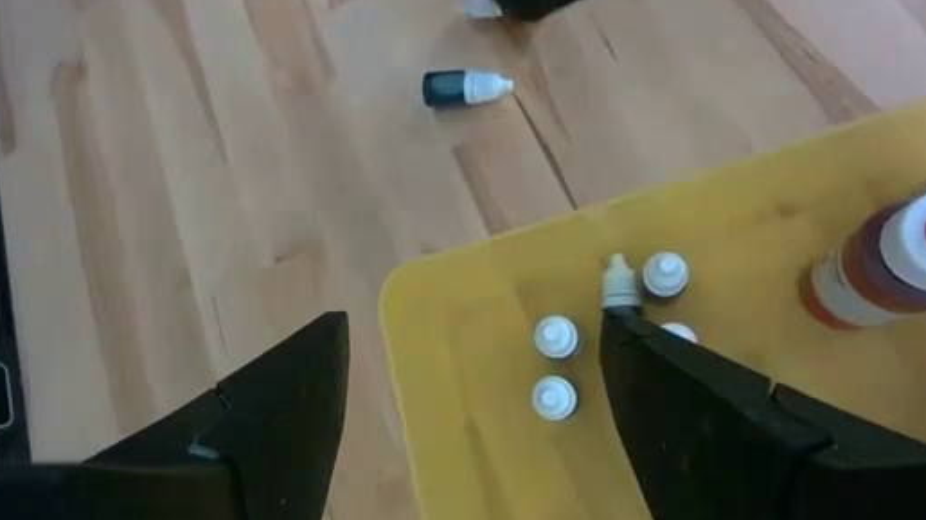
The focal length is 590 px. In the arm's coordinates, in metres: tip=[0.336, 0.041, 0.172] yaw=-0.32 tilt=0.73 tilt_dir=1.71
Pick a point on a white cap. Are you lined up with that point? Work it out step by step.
White cap: pixel (552, 396)
Where the gripper would land if lowered vertically: (597, 383)
Error right in the image ≈ -0.014 m
Error up in the image ≈ -0.007 m
Image right, in the arm's axes = (cos(yaw), sin(yaw)) = (cos(-0.32), sin(-0.32)) = (0.949, -0.315)
Image up, in the arm's axes = (-sin(yaw), cos(yaw)) = (0.315, 0.949)
Move = error right × image right + error up × image up = -0.014 × (0.949, -0.315) + (-0.007) × (0.315, 0.949) = (-0.015, -0.002) m
New position = tip + move = (0.336, 0.041) + (-0.015, -0.002) = (0.321, 0.039) m
Length of the move = √((-0.015)² + (-0.002)²) = 0.015 m
Lined up (within 0.02 m)? 0.015 < 0.02, so yes
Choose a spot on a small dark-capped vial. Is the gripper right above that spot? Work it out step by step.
Small dark-capped vial: pixel (454, 87)
Where the gripper would land if lowered vertically: (597, 383)
Error right in the image ≈ -0.061 m
Error up in the image ≈ 0.155 m
Image right, in the arm's axes = (cos(yaw), sin(yaw)) = (cos(-0.32), sin(-0.32)) = (0.949, -0.315)
Image up, in the arm's axes = (-sin(yaw), cos(yaw)) = (0.315, 0.949)
Move = error right × image right + error up × image up = -0.061 × (0.949, -0.315) + 0.155 × (0.315, 0.949) = (-0.009, 0.166) m
New position = tip + move = (0.336, 0.041) + (-0.009, 0.166) = (0.327, 0.207) m
Length of the move = √((-0.009)² + 0.166²) = 0.166 m
Lined up (within 0.02 m)? 0.166 ≥ 0.02, so no
